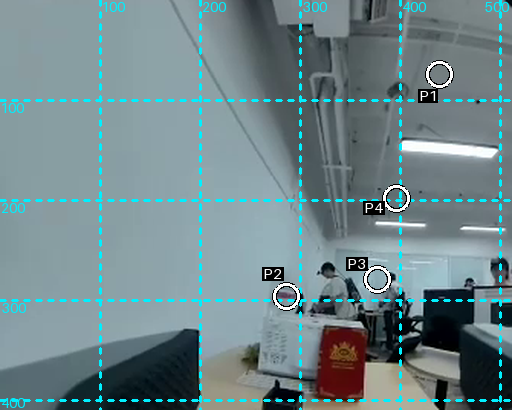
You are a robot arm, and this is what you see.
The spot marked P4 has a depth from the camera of 16.5 feet.
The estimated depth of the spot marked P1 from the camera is 6.5 feet.
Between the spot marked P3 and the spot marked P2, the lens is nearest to the spot marked P2.
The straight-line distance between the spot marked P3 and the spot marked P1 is 14.4 feet.
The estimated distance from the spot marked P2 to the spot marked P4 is 14.5 feet.
